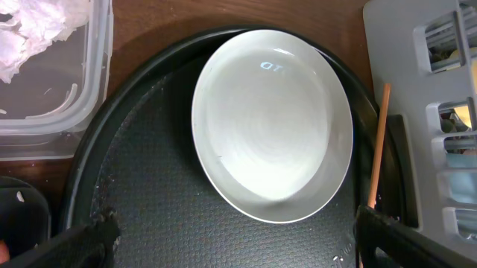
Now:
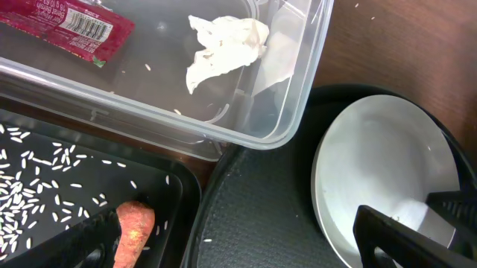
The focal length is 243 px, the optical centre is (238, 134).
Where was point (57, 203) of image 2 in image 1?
out of view
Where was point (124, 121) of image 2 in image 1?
out of view
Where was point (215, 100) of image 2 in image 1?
[57, 83]
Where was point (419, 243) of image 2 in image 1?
on the gripper
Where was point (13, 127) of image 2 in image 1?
out of view
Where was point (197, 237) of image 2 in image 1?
hidden
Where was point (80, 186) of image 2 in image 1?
out of view
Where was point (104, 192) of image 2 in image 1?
out of view
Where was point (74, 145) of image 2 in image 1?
out of view
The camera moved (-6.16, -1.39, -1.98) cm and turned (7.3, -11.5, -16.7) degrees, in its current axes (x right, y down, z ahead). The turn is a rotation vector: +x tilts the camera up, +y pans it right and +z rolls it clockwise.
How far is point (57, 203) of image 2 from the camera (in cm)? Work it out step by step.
Same point in image 1: out of view, so can't triangulate
Depth by eye ≈ 17.9 cm
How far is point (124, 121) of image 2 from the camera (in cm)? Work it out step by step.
Same point in image 1: out of view, so can't triangulate
Depth by eye ≈ 20.0 cm
